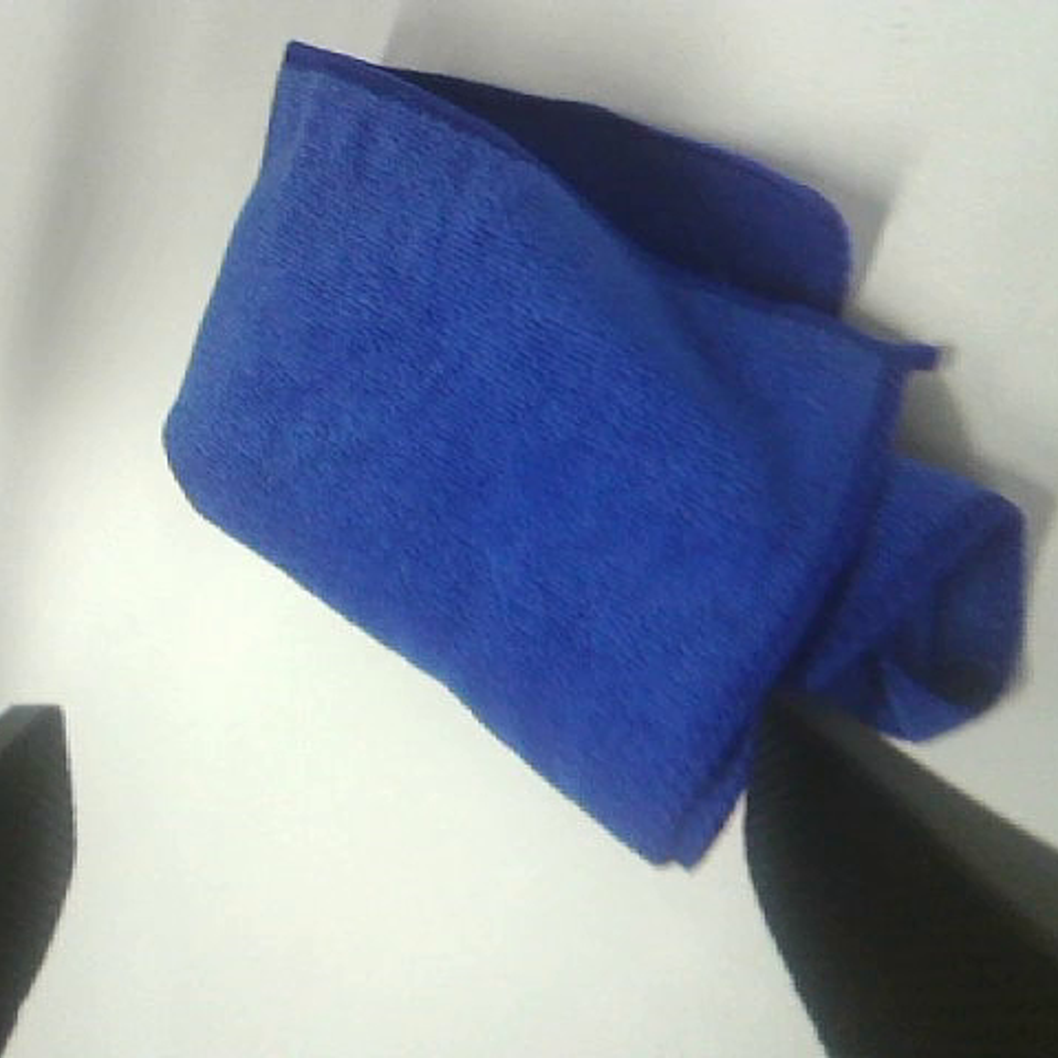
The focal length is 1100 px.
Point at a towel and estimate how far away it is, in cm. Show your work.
Location: (530, 391)
Endpoints: (263, 163), (972, 713)
Size in the image = √((972 − 263)² + (713 − 163)²) = 897 px
Actual size ≈ 18.5 cm
Depth = focal length × actual size / size in the image = 1100 × 18.5 / 897 = 22.7 cm
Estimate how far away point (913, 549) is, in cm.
18.8
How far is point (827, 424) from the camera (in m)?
0.194
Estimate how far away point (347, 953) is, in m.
0.313
